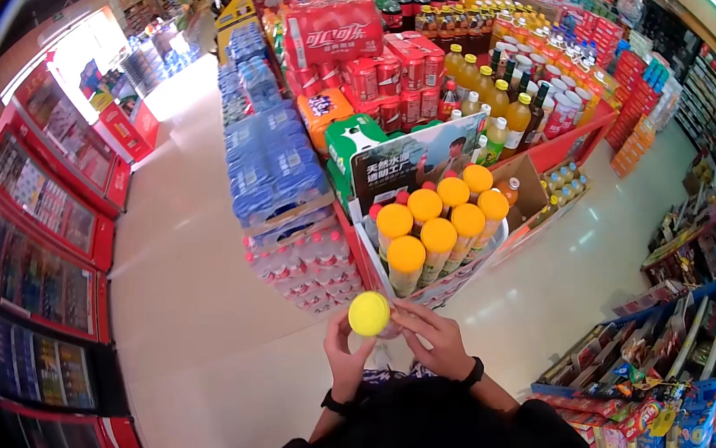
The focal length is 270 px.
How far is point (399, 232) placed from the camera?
490 millimetres

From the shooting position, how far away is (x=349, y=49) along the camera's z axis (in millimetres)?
580

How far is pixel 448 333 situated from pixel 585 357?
167.1 centimetres

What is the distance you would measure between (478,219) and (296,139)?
524 mm

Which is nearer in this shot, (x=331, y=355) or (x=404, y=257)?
(x=331, y=355)

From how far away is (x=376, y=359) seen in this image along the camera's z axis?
136.4 centimetres

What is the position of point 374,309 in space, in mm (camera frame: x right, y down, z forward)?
(22, 120, 365)

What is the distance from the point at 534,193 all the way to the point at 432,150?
0.507 metres

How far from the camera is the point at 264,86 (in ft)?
2.782

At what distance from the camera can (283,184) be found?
0.658 metres

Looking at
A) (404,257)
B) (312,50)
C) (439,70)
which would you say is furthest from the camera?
(439,70)

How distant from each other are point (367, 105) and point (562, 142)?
102.7cm

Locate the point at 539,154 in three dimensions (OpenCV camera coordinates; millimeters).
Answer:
(810, -316, 980)

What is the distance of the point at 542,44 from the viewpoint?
840 millimetres

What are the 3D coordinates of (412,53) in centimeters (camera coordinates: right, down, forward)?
(14.1, -46.1, 61.0)

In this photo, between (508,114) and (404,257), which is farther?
(508,114)

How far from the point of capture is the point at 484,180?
1.656ft

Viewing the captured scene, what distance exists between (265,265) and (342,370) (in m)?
0.592

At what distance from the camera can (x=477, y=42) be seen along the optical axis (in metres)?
1.068

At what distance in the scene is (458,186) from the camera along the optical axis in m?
0.506

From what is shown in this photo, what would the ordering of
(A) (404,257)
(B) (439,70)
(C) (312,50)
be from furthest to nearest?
(B) (439,70), (C) (312,50), (A) (404,257)

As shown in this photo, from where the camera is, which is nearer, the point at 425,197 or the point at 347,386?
the point at 347,386

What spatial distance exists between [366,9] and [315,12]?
0.121 meters
